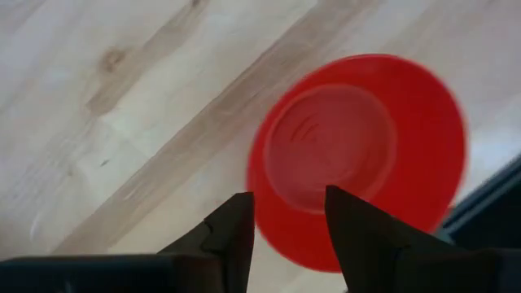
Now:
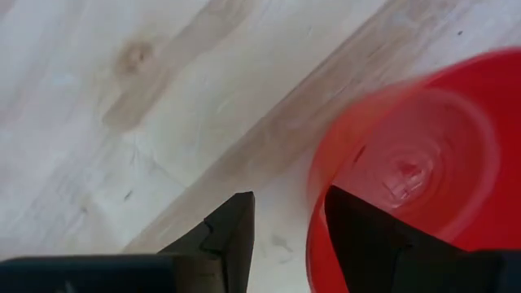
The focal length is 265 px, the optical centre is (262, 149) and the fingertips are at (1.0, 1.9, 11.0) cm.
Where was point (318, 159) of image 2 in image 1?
[250, 139]
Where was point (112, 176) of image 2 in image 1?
[92, 147]
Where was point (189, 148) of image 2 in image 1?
[151, 128]
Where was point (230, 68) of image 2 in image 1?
[181, 70]
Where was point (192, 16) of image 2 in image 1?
[155, 32]
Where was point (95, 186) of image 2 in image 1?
[78, 155]
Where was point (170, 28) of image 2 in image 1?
[139, 40]
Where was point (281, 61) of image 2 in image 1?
[217, 67]
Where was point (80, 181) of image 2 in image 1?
[67, 150]
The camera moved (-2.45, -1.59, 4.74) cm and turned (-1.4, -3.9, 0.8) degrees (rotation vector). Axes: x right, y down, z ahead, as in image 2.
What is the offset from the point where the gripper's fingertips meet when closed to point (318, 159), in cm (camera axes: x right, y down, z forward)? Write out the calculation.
Same point in image 1: (250, 139)
Lens distortion: small
Corrected for the turn = (250, 139) rotated by (1.4, 3.9, -0.8) degrees = (268, 133)
Parallax in x = 268 - 318 = -50 px
Pixels from centre = 268 - 262 = 6 px
Depth = (focal length * move right - pixels from centre * move ahead) / parallax = (265 * (-2.45) - 6 * 4.74) / (-50) = (-649.25 - 28.44) / (-50) = -677.69 / (-50) = 13.6 cm
Right of the camera = (x - centre x) * depth / focal length = (318 - 262) * 13.6 / 265 = 2.9 cm
Down from the camera = (y - centre y) * depth / focal length = (159 - 149) * 13.6 / 265 = 0.5 cm
Offset = (right, down, depth) - fingertips = (2.9, 0.5, 13.6) - (1.0, 1.9, 11.0) = (1.9, -1.4, 2.6) cm
If I closed now, would that point be between the fingertips? no
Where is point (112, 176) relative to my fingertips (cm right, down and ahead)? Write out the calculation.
Same point in image 1: (92, 147)
Lens distortion: small
Corrected for the turn = (92, 147) rotated by (1.4, 3.9, -0.8) degrees = (116, 143)
Parallax in y = 143 - 176 = -33 px
Pixels from centre = 143 - 149 = -6 px
Depth = (focal length * move down - pixels from centre * move ahead) / parallax = (265 * (-1.59) - (-6) * 4.74) / (-33) = (-421.35 - (-28.44)) / (-33) = -392.91 / (-33) = 11.9 cm
Right of the camera = (x - centre x) * depth / focal length = (112 - 262) * 11.9 / 265 = -6.7 cm
Down from the camera = (y - centre y) * depth / focal length = (176 - 149) * 11.9 / 265 = 1.2 cm
Offset = (right, down, depth) - fingertips = (-6.7, 1.2, 11.9) - (1.0, 1.9, 11.0) = (-7.7, -0.7, 0.9) cm
If I closed now, would that point be between the fingertips? no
